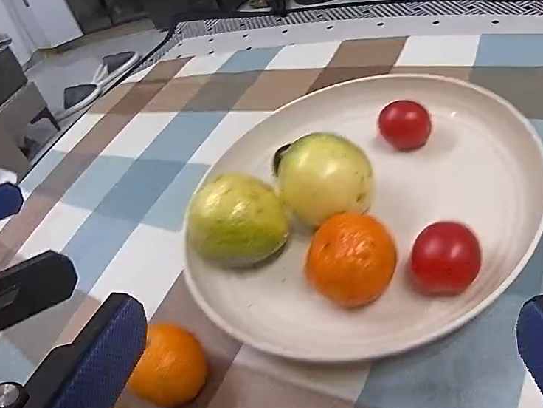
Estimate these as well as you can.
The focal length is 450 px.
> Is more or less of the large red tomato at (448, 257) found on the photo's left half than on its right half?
less
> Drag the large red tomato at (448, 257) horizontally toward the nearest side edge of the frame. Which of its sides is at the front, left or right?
right
